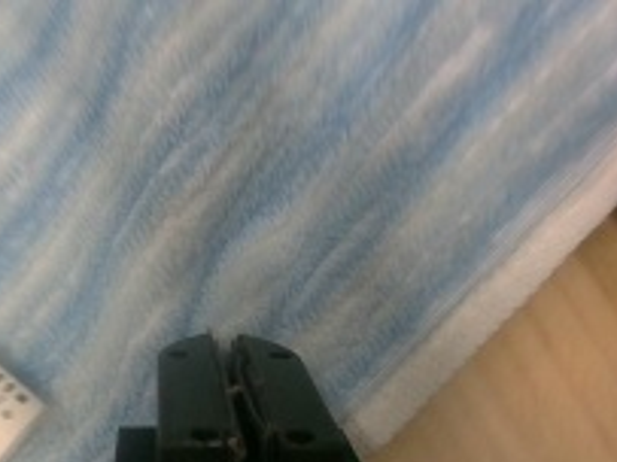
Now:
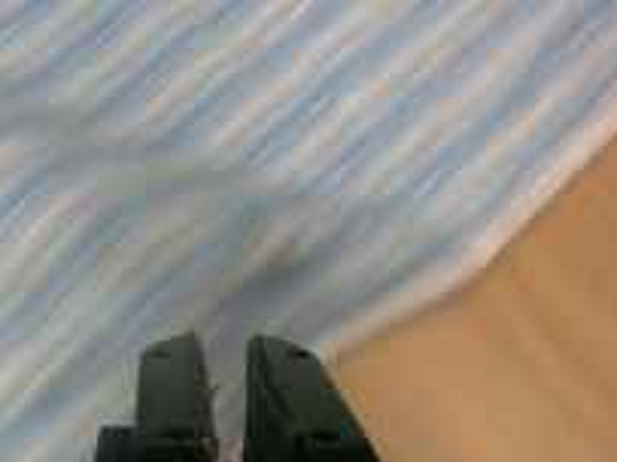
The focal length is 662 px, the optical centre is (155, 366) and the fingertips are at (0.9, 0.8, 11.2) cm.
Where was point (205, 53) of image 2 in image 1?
out of view
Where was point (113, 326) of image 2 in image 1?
[126, 336]
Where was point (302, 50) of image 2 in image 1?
out of view
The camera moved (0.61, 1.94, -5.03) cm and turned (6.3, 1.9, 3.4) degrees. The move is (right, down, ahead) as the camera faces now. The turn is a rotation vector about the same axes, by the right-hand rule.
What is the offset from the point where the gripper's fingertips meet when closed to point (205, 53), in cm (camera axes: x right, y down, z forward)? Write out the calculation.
Match in image 1: out of view, so can't triangulate
Depth: about 18.3 cm
Right of the camera = (x - centre x) * depth / focal length = (205 - 155) * 18.3 / 662 = 1.4 cm
Down from the camera = (y - centre y) * depth / focal length = (53 - 366) * 18.3 / 662 = -8.7 cm
Offset = (right, down, depth) - fingertips = (1.4, -8.7, 18.3) - (0.9, 0.8, 11.2) = (0.5, -9.5, 7.1) cm
Is that point where the fingertips would close? no
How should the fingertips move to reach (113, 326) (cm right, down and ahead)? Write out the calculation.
Match in image 1: (126, 336)
Lens distortion: small
Corrected for the turn = (126, 336) rotated by (-6.3, -1.9, -3.4) degrees = (104, 411)
Shift in y = 411 - 326 = 85 px
Pixels from centre = 411 - 366 = 45 px
Depth = (focal length * move down - pixels from centre * move ahead) / shift = (662 * 1.94 - 45 * (-5.03)) / 85 = (1284.28 - (-226.35)) / 85 = 1510.63 / 85 = 17.8 cm
Right of the camera = (x - centre x) * depth / focal length = (113 - 155) * 17.8 / 662 = -1.1 cm
Down from the camera = (y - centre y) * depth / focal length = (326 - 366) * 17.8 / 662 = -1.1 cm
Offset = (right, down, depth) - fingertips = (-1.1, -1.1, 17.8) - (0.9, 0.8, 11.2) = (-2.0, -1.9, 6.6) cm
Is that point where the fingertips would close? no
